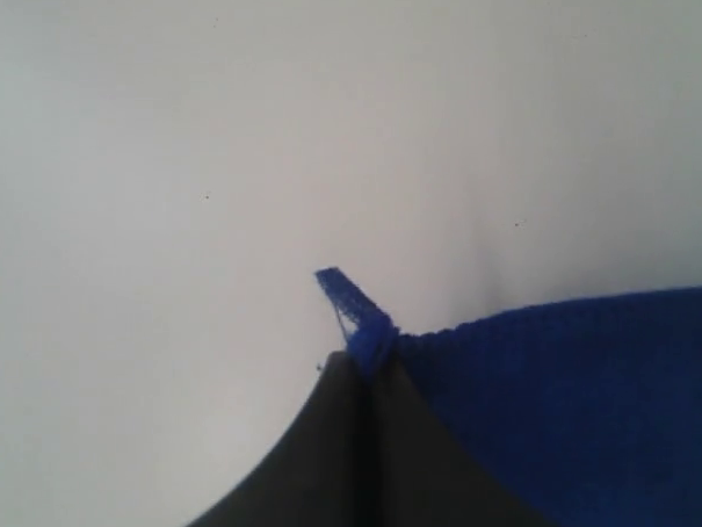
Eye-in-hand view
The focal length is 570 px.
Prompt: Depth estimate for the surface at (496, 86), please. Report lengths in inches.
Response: Roughly 9.6 inches.

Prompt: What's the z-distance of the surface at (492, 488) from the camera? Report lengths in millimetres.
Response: 72 millimetres, roughly.

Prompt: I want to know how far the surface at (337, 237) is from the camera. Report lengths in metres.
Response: It's roughly 0.231 metres from the lens.

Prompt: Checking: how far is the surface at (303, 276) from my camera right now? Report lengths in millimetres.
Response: 228 millimetres from the camera.

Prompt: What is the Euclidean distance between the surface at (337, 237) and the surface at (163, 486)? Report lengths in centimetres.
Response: approx 11.1 centimetres

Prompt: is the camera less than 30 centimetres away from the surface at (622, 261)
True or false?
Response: true

